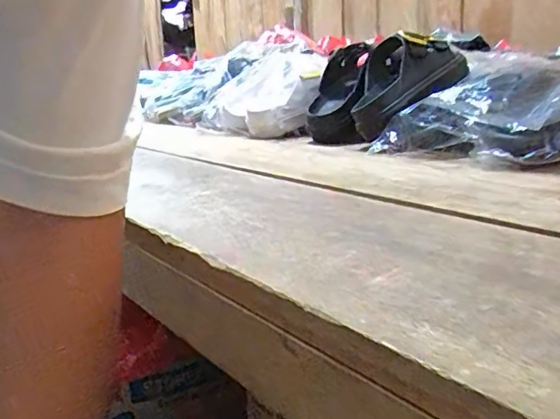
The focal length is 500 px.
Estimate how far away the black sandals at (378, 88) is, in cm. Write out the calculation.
Edge pixels: (310, 136), (447, 42)
Physical size ≈ 23.8 cm
Apparent size = √((447 − 310)² + (136 − 42)²) = 166 px
Distance from the camera = focal length × physical size / apparent size = 500 × 23.8 / 166 = 71.7 cm
